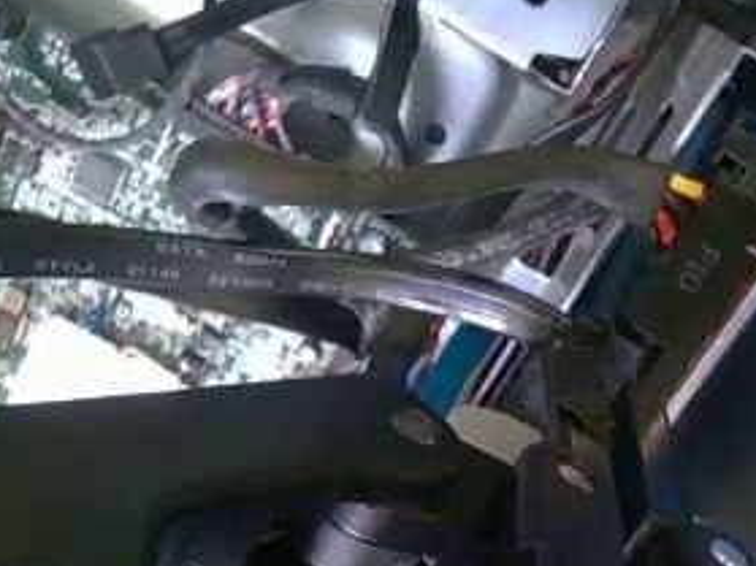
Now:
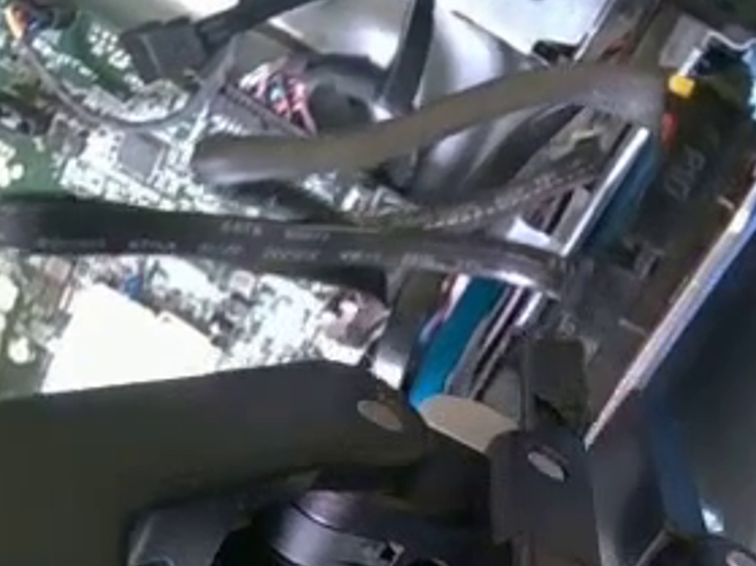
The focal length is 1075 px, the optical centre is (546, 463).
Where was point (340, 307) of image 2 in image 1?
[319, 344]
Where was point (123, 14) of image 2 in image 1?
[79, 21]
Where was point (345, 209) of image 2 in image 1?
[319, 238]
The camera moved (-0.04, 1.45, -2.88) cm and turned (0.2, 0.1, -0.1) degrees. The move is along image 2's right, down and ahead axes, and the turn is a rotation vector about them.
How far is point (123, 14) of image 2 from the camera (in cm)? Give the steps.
In image 1: (79, 21)
Lens distortion: small
Without the rotation = (79, 21) rotated by (-0.2, -0.1, 0.1) degrees = (78, 24)
Disparity in x = 78 - 123 = -45 px
Pixels from centre = 78 - 546 = -468 px
Depth = (focal length * move right - pixels from centre * move ahead) / disparity = (1075 * (-0.04) - (-468) * (-2.88)) / (-45) = (-43 - 1347.84) / (-45) = -1390.84 / (-45) = 30.9 cm
